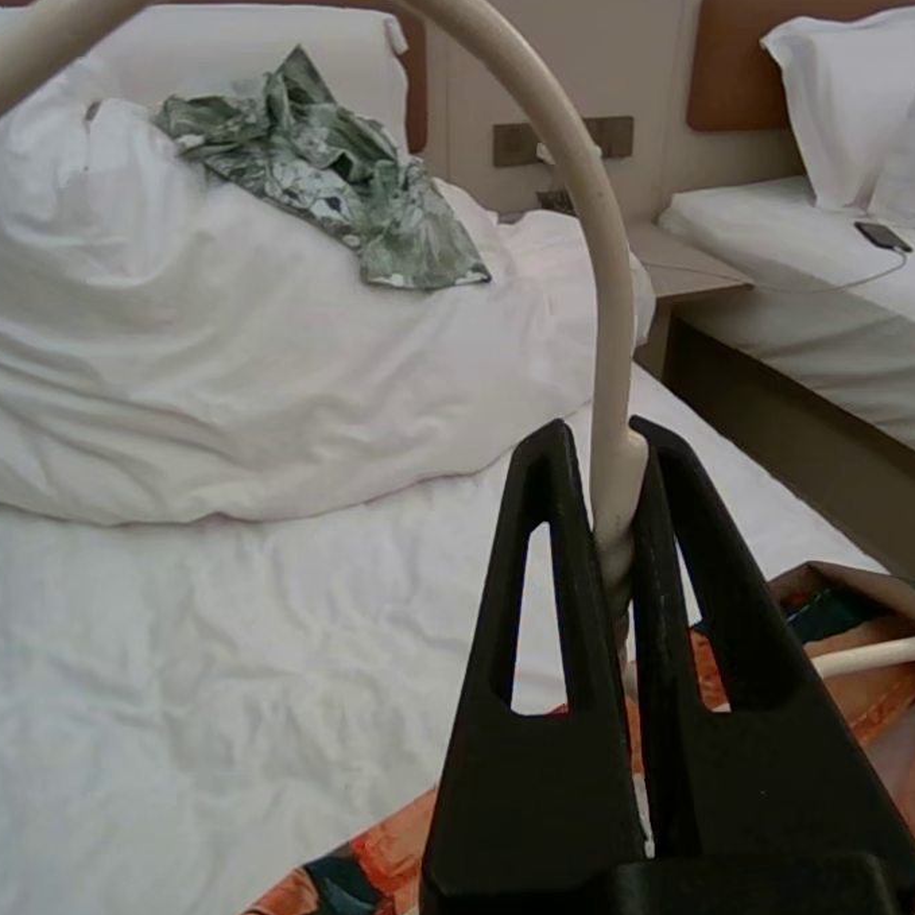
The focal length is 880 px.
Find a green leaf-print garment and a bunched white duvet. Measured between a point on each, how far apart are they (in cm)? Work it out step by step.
Green leaf-print garment: pixel (332, 169), depth ≈ 95.2 cm
Bunched white duvet: pixel (132, 357), depth ≈ 88.1 cm
Gap across the image ≈ 28.5 cm
Depth gap = 95.2 − 88.1 = 7.1 cm
Straight-line distance = √(gap across the image² + depth gap²) = √(28.5² + 7.1²) = 29.4 cm
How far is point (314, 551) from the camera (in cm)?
90.0
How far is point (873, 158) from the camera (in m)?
1.91
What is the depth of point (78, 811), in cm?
64.2
